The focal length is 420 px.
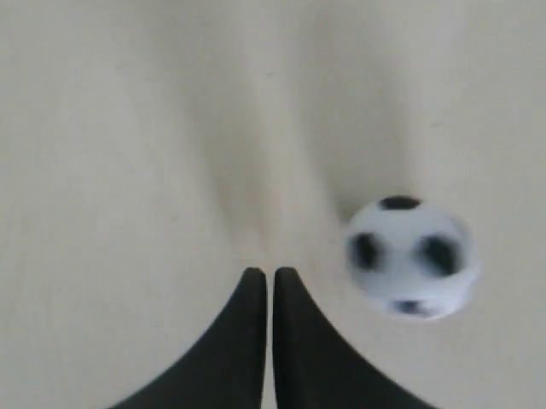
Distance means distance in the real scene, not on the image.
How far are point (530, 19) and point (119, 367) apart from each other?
0.548ft

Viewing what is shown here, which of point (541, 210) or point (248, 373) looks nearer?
point (248, 373)

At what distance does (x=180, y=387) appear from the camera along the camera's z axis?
63 millimetres

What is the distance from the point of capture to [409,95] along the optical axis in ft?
0.42

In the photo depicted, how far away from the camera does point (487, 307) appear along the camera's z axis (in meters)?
0.14

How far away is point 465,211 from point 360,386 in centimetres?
8.8

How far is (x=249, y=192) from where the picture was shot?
131 millimetres

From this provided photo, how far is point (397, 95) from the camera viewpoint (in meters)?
0.13

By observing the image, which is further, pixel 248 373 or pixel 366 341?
pixel 366 341

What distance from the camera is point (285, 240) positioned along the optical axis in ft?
0.44

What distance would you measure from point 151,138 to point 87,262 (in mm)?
43

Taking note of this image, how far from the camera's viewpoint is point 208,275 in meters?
0.13

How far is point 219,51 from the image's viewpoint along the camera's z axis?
0.410 ft

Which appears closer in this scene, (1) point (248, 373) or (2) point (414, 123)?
(1) point (248, 373)

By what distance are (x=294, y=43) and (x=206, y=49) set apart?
0.086 ft

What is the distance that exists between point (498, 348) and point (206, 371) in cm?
11.5

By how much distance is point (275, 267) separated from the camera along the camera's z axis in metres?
0.13

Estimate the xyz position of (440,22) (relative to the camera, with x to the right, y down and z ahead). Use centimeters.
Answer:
(5.1, -4.9, 12.7)

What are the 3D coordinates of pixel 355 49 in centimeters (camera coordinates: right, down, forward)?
(2.5, -4.1, 12.7)

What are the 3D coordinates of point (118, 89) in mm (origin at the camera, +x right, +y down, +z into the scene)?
(-45, -29, 125)

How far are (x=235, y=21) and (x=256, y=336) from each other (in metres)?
0.09
